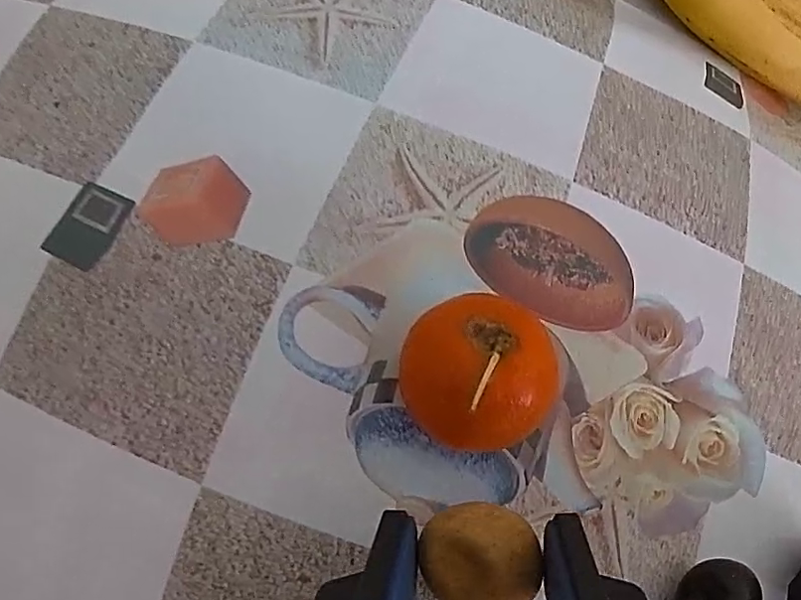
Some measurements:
Counting pixel rows from the top of the image, which of the small orange at (481, 370) or the dark fruit at (719, 598) has the lower row index? Answer: The small orange
If the robot visits the small orange at (481, 370) first and then the dark fruit at (719, 598), which way does it travel between them, right or left? Answer: Right
From which side of the photo should a sideways-moving cover start so that the small orange at (481, 370) stays visible longer than the dark fruit at (719, 598), left or right? Answer: Right
